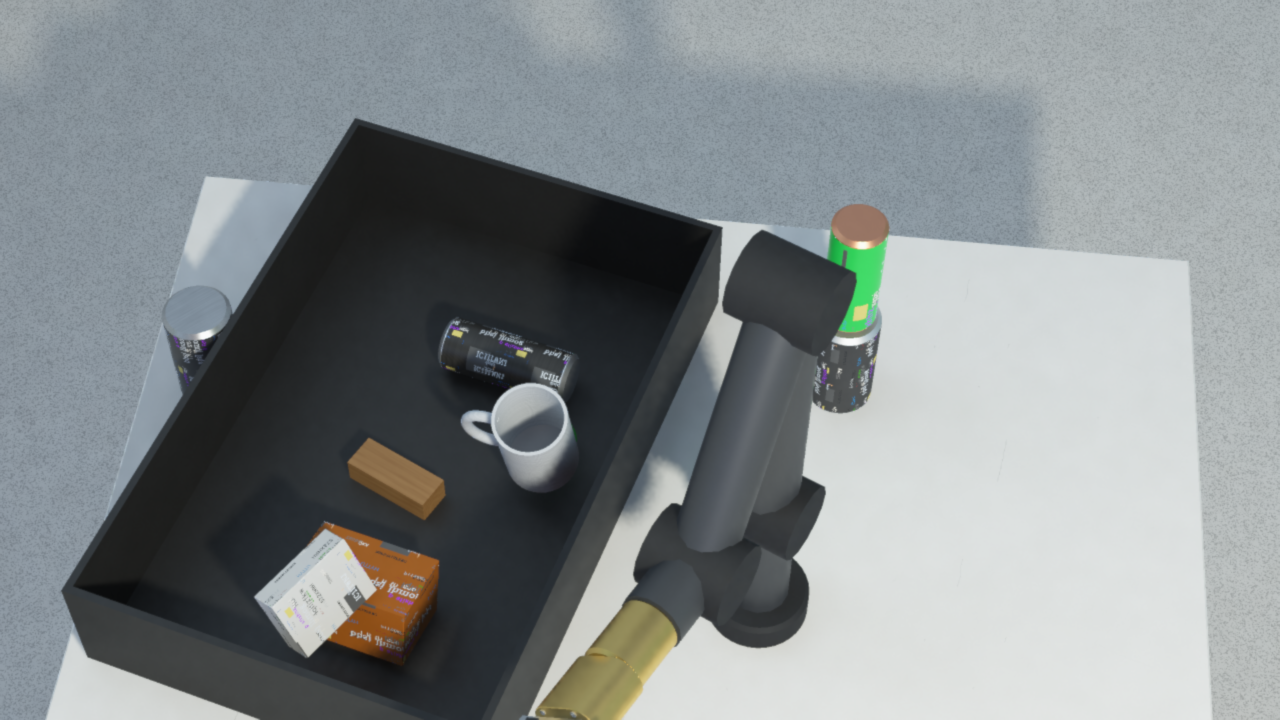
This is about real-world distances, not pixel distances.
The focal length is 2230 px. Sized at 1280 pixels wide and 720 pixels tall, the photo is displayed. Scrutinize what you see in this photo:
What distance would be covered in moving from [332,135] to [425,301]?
1.223m

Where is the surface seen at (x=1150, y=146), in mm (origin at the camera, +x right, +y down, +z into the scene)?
(790, -330, 3453)

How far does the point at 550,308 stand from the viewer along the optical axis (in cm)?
228.8

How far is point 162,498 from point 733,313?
66.1 centimetres

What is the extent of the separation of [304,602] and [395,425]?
12.08 inches

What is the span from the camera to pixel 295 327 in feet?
7.452

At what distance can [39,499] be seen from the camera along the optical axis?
305.2 centimetres

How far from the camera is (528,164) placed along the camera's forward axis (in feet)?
11.224

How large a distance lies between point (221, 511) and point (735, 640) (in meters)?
0.509

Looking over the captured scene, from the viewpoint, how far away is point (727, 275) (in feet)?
7.611

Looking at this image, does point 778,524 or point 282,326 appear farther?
point 282,326

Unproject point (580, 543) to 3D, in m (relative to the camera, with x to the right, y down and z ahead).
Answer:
(-0.054, 0.165, 2.010)

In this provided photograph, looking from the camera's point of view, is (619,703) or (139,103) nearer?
(619,703)

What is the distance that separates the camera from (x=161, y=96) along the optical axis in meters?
3.499

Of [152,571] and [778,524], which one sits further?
[152,571]

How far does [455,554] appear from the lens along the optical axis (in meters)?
2.113

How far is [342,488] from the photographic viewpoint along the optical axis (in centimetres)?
215.6
